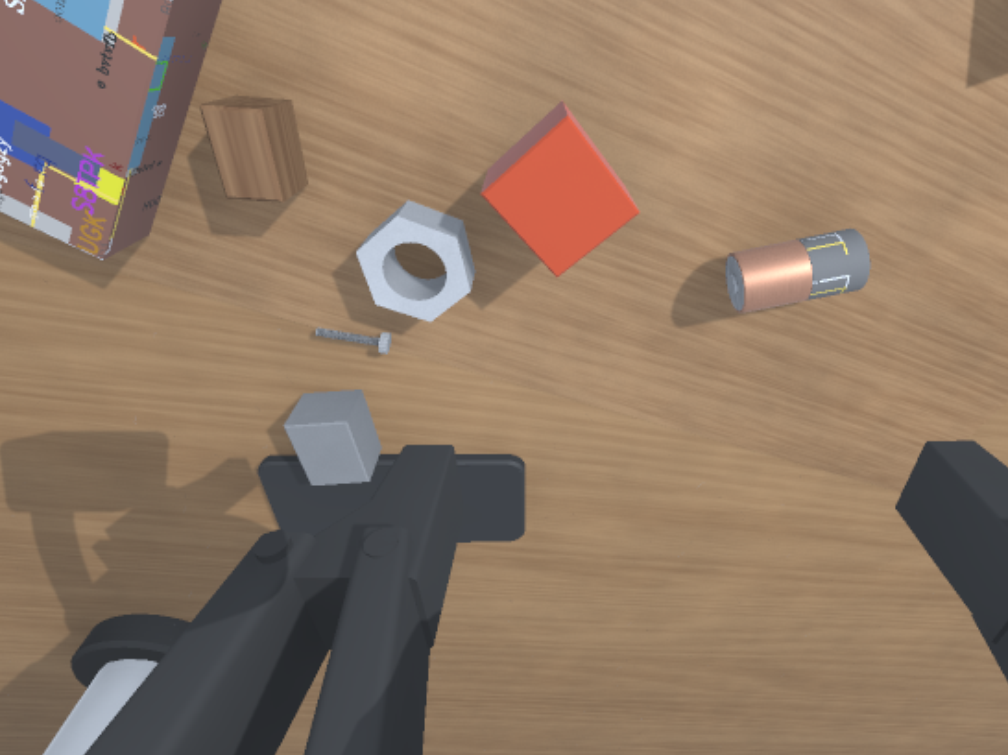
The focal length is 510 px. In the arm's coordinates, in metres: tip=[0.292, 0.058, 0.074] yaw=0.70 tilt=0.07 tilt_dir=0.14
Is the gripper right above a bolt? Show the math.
Bolt: at (357, 338)
Going straight down, the gripper lands at: (602, 230)
Gap right in the picture ~ -0.110 m
Gap up in the picture ~ -0.044 m
Picture right, in the arm's axes = (cos(yaw), sin(yaw)) = (cos(0.70), sin(0.70)) = (0.765, 0.644)
Picture up, in the arm's axes = (-sin(yaw), cos(yaw)) = (-0.644, 0.765)
Move = gap right * picture right + gap up * picture up = -0.110 * (0.765, 0.644) + (-0.044) * (-0.644, 0.765) = (-0.056, -0.104) m
New position = tip + move = (0.292, 0.058) + (-0.056, -0.104) = (0.236, -0.046) m
Distance to move = sqrt((-0.056)**2 + (-0.104)**2) = 0.118 m
Lined up (within 0.02 m)? 0.118 >= 0.02, so no
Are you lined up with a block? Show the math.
Block: at (558, 191)
Going straight down, the gripper lands at: (602, 230)
Gap right in the picture ~ -0.020 m
Gap up in the picture ~ 0.026 m
Picture right, in the arm's axes = (cos(yaw), sin(yaw)) = (cos(0.70), sin(0.70)) = (0.765, 0.644)
Picture up, in the arm's axes = (-sin(yaw), cos(yaw)) = (-0.644, 0.765)
Move = gap right * picture right + gap up * picture up = -0.020 * (0.765, 0.644) + 0.026 * (-0.644, 0.765) = (-0.032, 0.007) m
New position = tip + move = (0.292, 0.058) + (-0.032, 0.007) = (0.260, 0.065) m
Distance to move = sqrt((-0.032)**2 + 0.007**2) = 0.033 m
Lined up (within 0.02 m)? 0.033 >= 0.02, so no
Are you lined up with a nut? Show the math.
Nut: at (405, 285)
Going straight down, the gripper lands at: (602, 230)
Gap right in the picture ~ -0.082 m
Gap up in the picture ~ -0.017 m
Picture right, in the arm's axes = (cos(yaw), sin(yaw)) = (cos(0.70), sin(0.70)) = (0.765, 0.644)
Picture up, in the arm's axes = (-sin(yaw), cos(yaw)) = (-0.644, 0.765)
Move = gap right * picture right + gap up * picture up = -0.082 * (0.765, 0.644) + (-0.017) * (-0.644, 0.765) = (-0.052, -0.066) m
New position = tip + move = (0.292, 0.058) + (-0.052, -0.066) = (0.240, -0.008) m
Distance to move = sqrt((-0.052)**2 + (-0.066)**2) = 0.084 m
Lined up (within 0.02 m)? 0.084 >= 0.02, so no
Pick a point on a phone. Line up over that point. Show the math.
Phone: at (322, 506)
Going straight down, the gripper lands at: (602, 230)
Gap right in the picture ~ -0.155 m
Gap up in the picture ~ -0.151 m
Picture right, in the arm's axes = (cos(yaw), sin(yaw)) = (cos(0.70), sin(0.70)) = (0.765, 0.644)
Picture up, in the arm's axes = (-sin(yaw), cos(yaw)) = (-0.644, 0.765)
Move = gap right * picture right + gap up * picture up = -0.155 * (0.765, 0.644) + (-0.151) * (-0.644, 0.765) = (-0.021, -0.215) m
New position = tip + move = (0.292, 0.058) + (-0.021, -0.215) = (0.271, -0.157) m
Distance to move = sqrt((-0.021)**2 + (-0.215)**2) = 0.216 m
Already lined up (within 0.02 m)? 0.216 >= 0.02, so no
